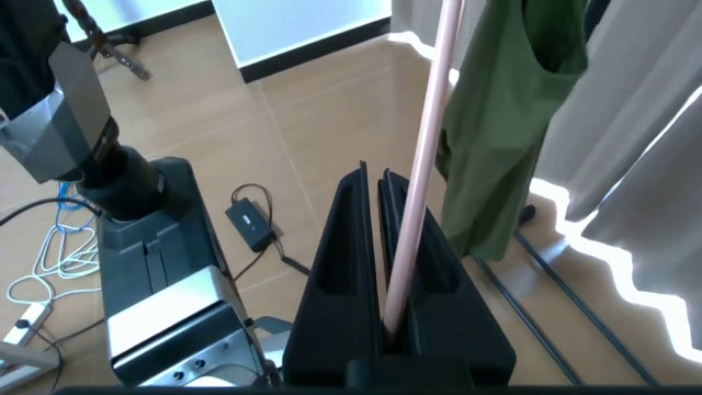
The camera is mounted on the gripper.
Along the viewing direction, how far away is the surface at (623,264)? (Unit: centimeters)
100.5cm

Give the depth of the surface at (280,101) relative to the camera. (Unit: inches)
66.4in

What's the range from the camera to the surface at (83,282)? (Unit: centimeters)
127.0cm

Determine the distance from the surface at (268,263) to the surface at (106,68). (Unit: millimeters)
1801mm

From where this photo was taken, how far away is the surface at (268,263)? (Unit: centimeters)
122.8cm

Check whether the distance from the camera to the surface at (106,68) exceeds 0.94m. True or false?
True

